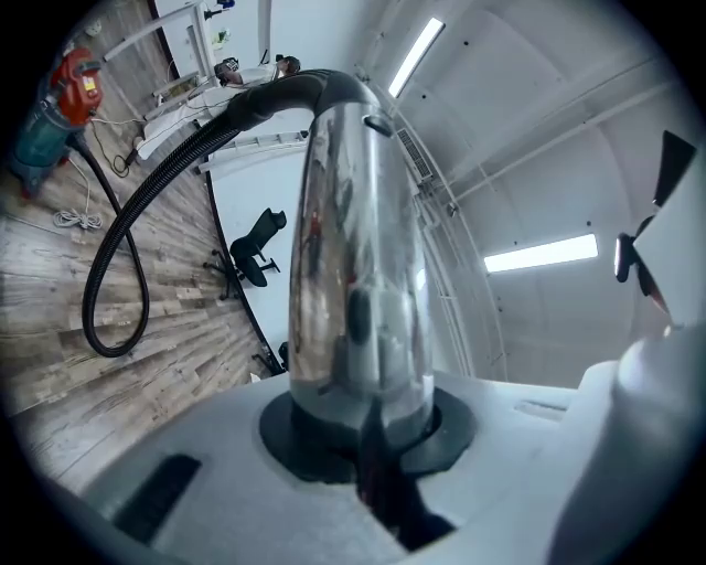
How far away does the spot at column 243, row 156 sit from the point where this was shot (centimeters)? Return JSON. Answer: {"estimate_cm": 197.5}
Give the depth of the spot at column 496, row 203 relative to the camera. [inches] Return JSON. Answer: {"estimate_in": 66.4}
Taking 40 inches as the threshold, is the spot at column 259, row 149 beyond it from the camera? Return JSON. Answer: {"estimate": true}
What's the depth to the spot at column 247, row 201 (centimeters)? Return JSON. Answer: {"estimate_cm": 211.4}
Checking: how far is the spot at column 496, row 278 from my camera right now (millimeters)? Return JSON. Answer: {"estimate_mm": 2243}
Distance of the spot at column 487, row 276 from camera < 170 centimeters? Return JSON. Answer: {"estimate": false}
